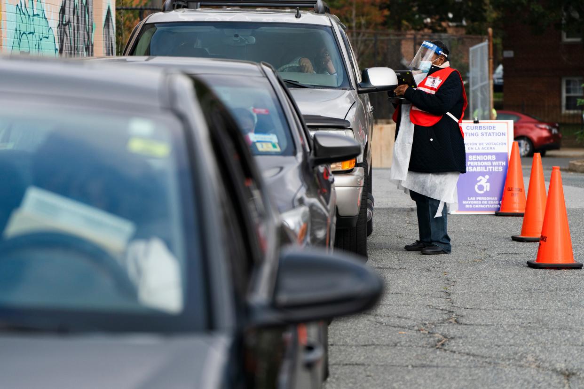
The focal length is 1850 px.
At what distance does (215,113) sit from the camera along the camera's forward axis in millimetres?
5332

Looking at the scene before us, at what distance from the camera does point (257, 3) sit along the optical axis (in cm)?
1672

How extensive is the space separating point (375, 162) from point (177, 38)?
30.2 m

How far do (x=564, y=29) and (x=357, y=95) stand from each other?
58323 millimetres

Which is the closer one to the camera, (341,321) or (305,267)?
(305,267)

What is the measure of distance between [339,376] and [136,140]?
197 inches

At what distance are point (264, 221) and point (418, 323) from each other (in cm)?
623

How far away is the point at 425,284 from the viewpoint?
46.9 ft

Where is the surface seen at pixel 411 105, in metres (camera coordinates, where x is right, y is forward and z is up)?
(1.09, 16.84, 0.81)

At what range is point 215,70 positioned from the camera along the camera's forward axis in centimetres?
1018

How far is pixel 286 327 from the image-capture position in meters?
4.41

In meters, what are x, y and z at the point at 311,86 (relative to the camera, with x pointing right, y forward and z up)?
(0.16, 15.07, 0.88)

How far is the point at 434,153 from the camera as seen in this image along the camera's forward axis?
1659cm

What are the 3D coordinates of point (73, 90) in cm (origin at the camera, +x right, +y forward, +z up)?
(-59, 496, 28)

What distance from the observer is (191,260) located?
425cm

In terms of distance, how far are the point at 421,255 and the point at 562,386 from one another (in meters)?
7.89

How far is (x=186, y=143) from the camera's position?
457 cm

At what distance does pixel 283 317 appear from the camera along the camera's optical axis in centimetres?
430

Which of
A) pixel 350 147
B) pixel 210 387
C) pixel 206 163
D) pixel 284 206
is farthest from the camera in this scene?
pixel 350 147

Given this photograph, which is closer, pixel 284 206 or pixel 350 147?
pixel 284 206

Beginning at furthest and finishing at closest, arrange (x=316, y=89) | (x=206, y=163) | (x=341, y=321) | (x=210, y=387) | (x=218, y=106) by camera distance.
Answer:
(x=316, y=89) > (x=341, y=321) > (x=218, y=106) > (x=206, y=163) > (x=210, y=387)

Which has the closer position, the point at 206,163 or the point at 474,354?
the point at 206,163

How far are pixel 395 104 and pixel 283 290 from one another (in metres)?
12.6
